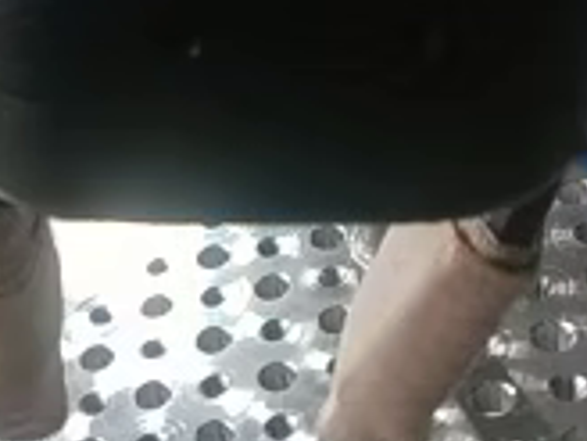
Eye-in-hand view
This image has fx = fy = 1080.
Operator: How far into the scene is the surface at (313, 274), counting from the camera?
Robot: Estimated at 26.1 centimeters.
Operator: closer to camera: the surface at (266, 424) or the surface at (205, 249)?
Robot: The surface at (266, 424) is nearer the lens.
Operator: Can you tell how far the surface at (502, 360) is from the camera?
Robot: Approximately 23.1 centimeters.
